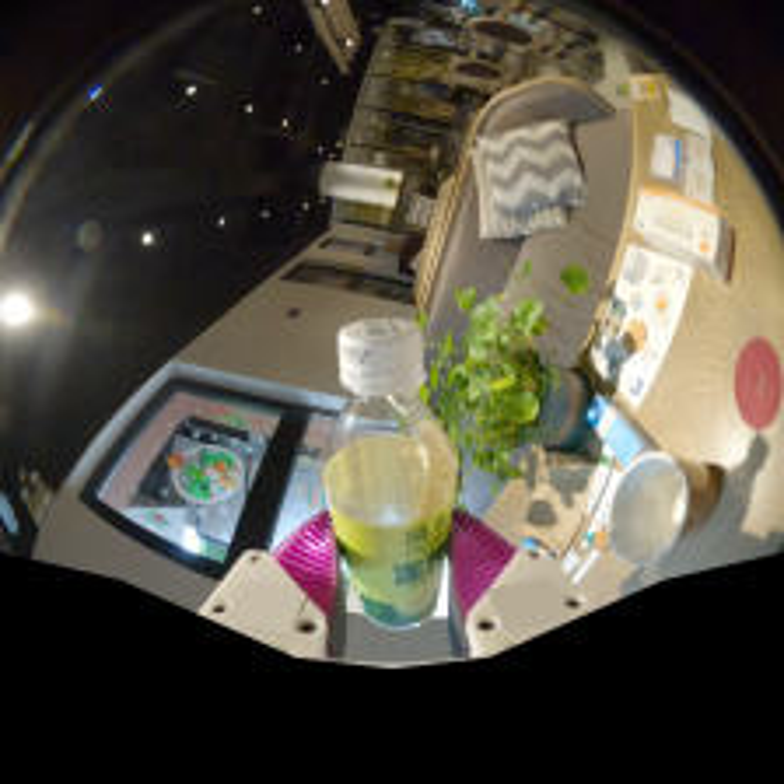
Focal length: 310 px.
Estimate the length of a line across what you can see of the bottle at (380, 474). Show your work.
Actual size ≈ 4.6 cm
Edges: (323, 474), (456, 474)
Size in the image = 456 - 323 = 133 px
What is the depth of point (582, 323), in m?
0.728
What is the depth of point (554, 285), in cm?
88.3
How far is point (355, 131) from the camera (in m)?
4.178
